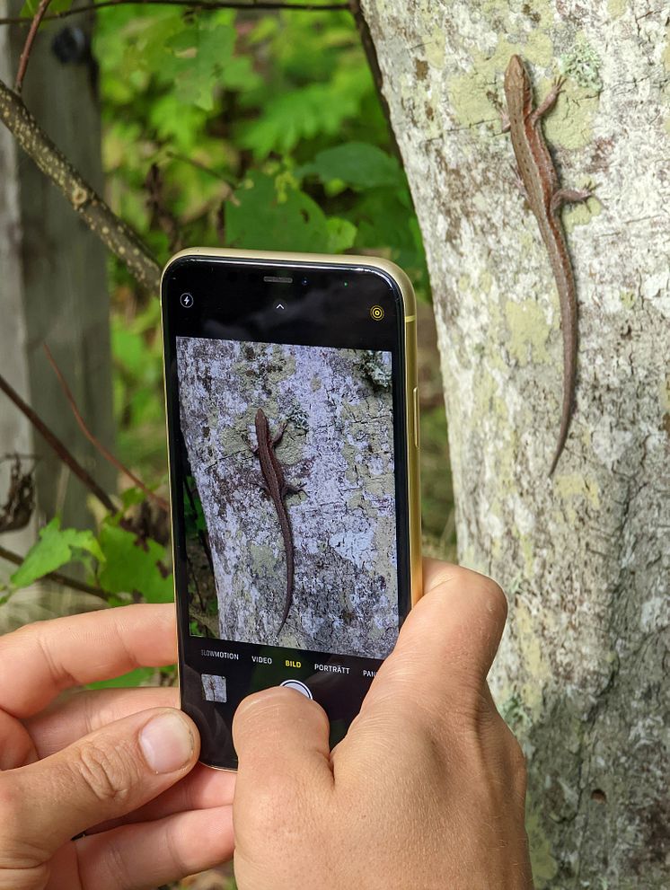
<question>How long is the smartphone physically? A rough figure will do. Tell me briefly.</question>
<answer>Estimated 159 mm.</answer>
<question>How long is it, the brown lizard at (546, 214)? A rough figure will do. Tell me briefly.</question>
<answer>around 130 mm</answer>
<question>From this photo, how wide is the brown lizard at (546, 214)? A rough figure will do. Answer in a sentence.</question>
<answer>That'd be about 18 mm.</answer>
<question>How wide is the smartphone from the gripper's point of view? A rough figure will do. Tell me briefly.</question>
<answer>Just about 75 mm.</answer>
<question>Depth to the brown lizard at (546, 214), please. A rough figure will do. Tell me briefly.</question>
<answer>Estimated at 448 mm.</answer>
